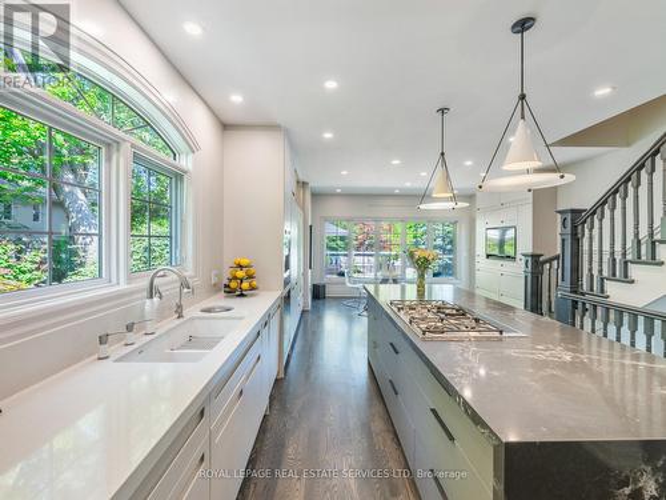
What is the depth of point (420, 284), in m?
3.168
